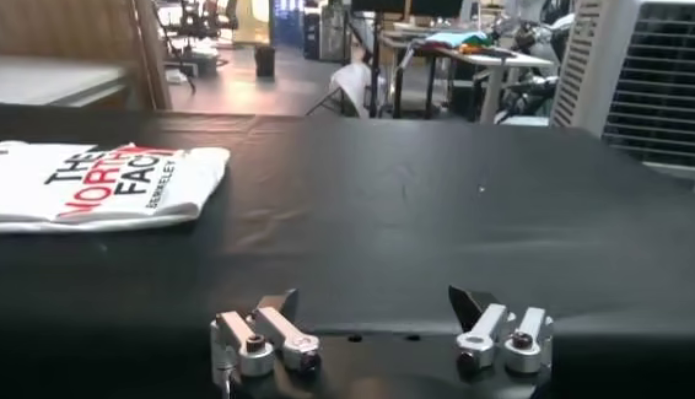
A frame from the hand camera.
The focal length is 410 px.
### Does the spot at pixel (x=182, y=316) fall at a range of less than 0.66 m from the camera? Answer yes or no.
Yes

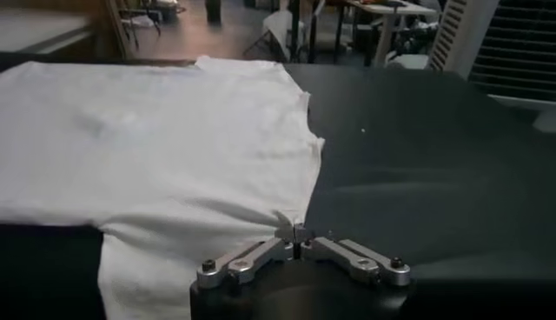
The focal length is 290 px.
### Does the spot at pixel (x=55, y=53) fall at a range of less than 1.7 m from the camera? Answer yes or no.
Yes

